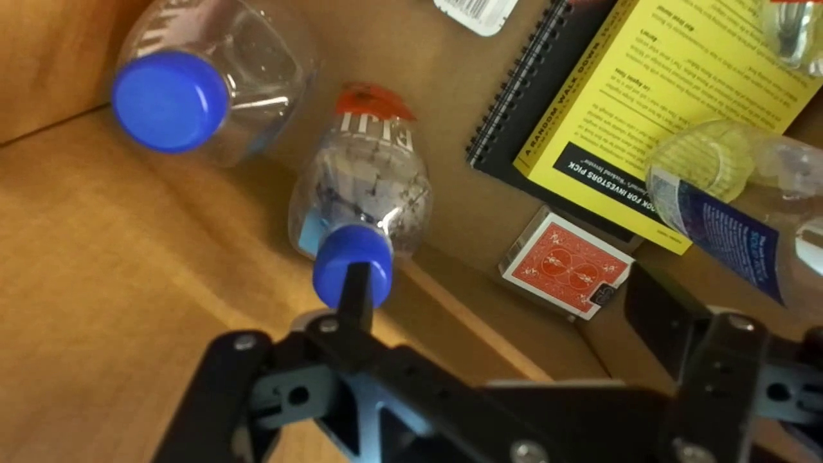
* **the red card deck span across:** 6.6 cm
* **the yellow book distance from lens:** 29.9 cm
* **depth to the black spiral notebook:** 32.9 cm
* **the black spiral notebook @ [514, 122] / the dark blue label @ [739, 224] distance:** 15.3 cm
